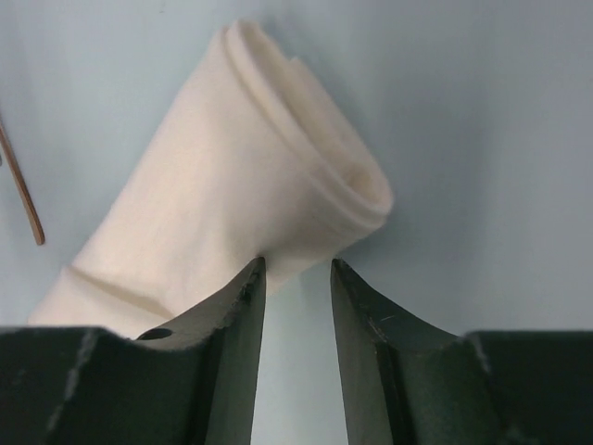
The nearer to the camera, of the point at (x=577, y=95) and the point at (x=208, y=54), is the point at (x=577, y=95).
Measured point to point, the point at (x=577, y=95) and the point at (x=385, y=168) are 0.062 m apart.
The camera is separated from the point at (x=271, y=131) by 0.134 m.
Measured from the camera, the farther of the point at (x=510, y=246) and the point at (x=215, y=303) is the point at (x=510, y=246).
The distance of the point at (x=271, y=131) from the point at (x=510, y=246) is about 0.094 m.
